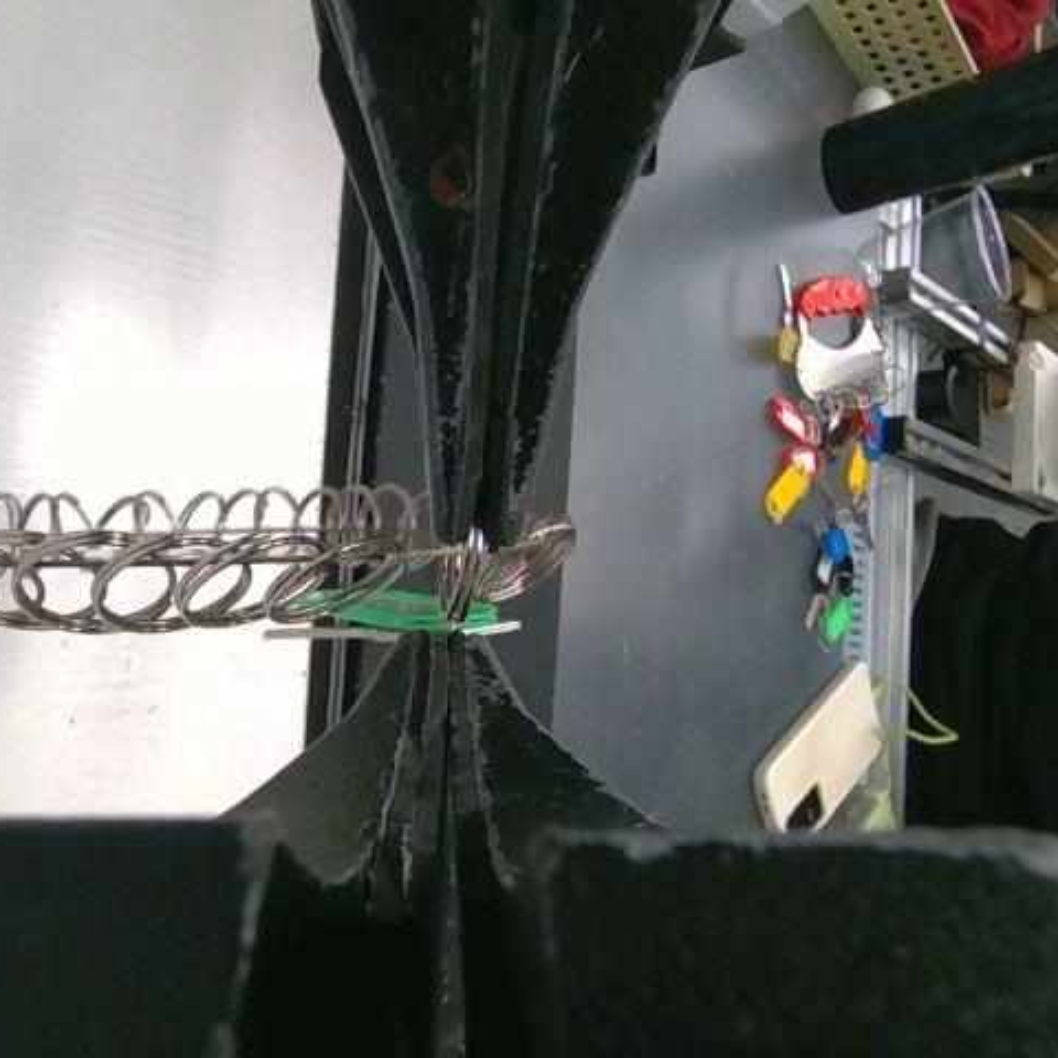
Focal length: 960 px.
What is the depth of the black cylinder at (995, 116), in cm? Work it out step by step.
Physical span ~ 6.7 cm
Edges: (981, 75), (1013, 167)
Span in pixels = sqrt((1013 - 981)**2 + (167 - 75)**2) = 97 px
Distance = focal length * physical span / span in pixels = 960 * 6.7 / 97 = 66.3 cm
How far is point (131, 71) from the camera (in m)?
0.360
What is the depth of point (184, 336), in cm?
37.3
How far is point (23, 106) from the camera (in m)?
0.334
